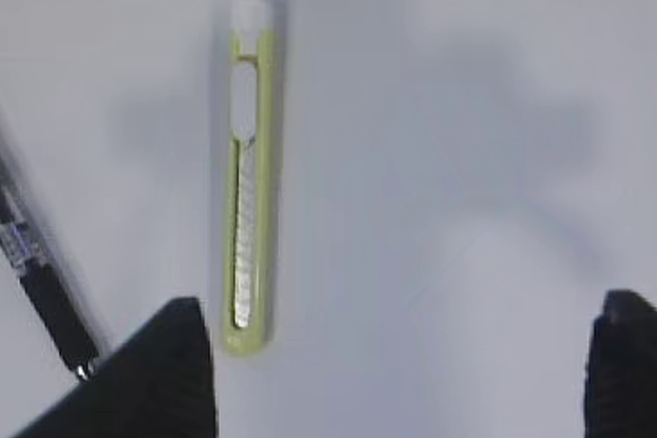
The gap from the gripper tips to the slim yellow-green plastic utility knife at (250, 200) is around 19.3 cm.
Relative to my fingers, the pen at (24, 248) is on my left.
